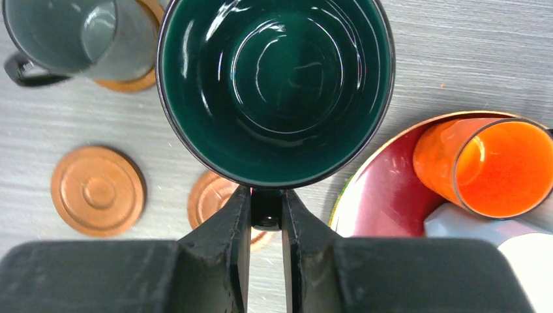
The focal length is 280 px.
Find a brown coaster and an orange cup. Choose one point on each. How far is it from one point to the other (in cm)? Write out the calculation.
Brown coaster: at (96, 187), depth ≈ 32.8 cm
Orange cup: at (482, 158), depth ≈ 30.5 cm
Offset in the image plane ≈ 43.7 cm
Depth offset = 32.8 − 30.5 = 2.3 cm
Total distance = √(offset in the image plane² + depth offset²) = √(43.7² + 2.3²) = 43.8 cm
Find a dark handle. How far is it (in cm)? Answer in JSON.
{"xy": [17, 64], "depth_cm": 23.0}
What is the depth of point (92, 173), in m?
0.324
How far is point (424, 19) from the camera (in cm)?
30.0
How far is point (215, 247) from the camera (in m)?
0.073
